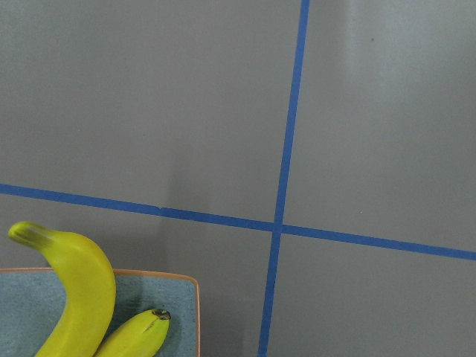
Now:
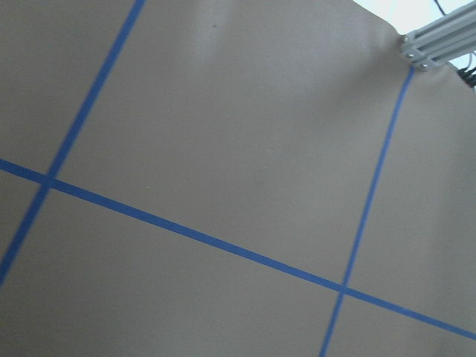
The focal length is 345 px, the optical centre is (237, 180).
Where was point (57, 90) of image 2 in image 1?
[263, 146]
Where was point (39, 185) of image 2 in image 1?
[271, 233]
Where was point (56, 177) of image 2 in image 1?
[283, 222]
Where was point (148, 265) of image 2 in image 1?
[381, 286]
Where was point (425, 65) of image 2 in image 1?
out of view
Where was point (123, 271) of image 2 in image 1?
[361, 295]
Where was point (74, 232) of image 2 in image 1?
[311, 268]
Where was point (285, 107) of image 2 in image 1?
[468, 95]
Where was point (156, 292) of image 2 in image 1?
[396, 311]
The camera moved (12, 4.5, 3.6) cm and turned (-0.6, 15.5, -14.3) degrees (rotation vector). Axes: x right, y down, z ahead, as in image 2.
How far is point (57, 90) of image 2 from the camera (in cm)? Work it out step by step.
In image 1: (263, 146)
Lens distortion: small
Without the rotation = (263, 146) rotated by (0.6, -15.5, 14.3) degrees = (178, 138)
Disparity in x = 178 - 57 = 121 px
Pixels from centre = 178 - 237 = -59 px
Depth = (focal length · move right - pixels from centre · move ahead) / disparity = (345 · 12 - (-59) · 3.6) / 121 = (4140 - (-212.4)) / 121 = 4352.4 / 121 = 36.0 cm
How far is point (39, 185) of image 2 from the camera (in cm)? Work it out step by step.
In image 1: (271, 233)
Lens distortion: small
Without the rotation = (271, 233) rotated by (0.6, -15.5, 14.3) degrees = (164, 225)
Disparity in x = 164 - 39 = 125 px
Pixels from centre = 164 - 237 = -73 px
Depth = (focal length · move right - pixels from centre · move ahead) / disparity = (345 · 12 - (-73) · 3.6) / 125 = (4140 - (-262.8)) / 125 = 4402.8 / 125 = 35.2 cm
